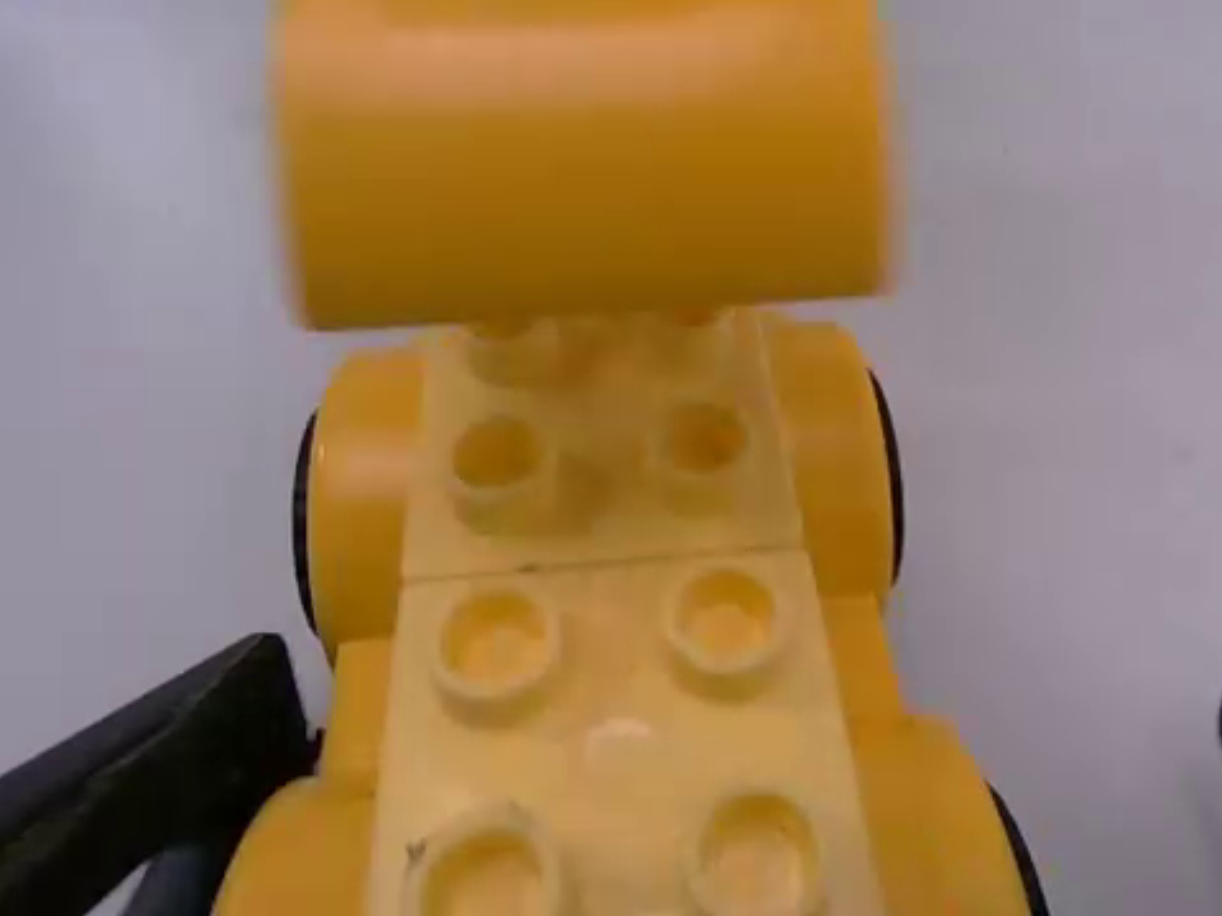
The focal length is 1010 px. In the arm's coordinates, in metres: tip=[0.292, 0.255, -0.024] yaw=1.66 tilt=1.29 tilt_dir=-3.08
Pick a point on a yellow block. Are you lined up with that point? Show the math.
Yellow block: pixel (582, 88)
Spot straight below the gripper: (765, 684)
Offset right in the image ~ -0.013 m
Offset up in the image ~ -0.003 m
Image right, in the arm's axes = (cos(yaw), sin(yaw)) = (cos(1.66), sin(1.66)) = (-0.089, 0.996)
Image up, in the arm's axes = (-sin(yaw), cos(yaw)) = (-0.996, -0.089)
Move = offset right * image right + offset up * image up = -0.013 * (-0.089, 0.996) + (-0.003) * (-0.996, -0.089) = (0.004, -0.013) m
Target = tip + move = (0.292, 0.255) + (0.004, -0.013) = (0.296, 0.242) m
Distance to move = sqrt(0.004**2 + (-0.013)**2) = 0.014 m
Lined up (within 0.02 m)? 0.014 < 0.02, so yes
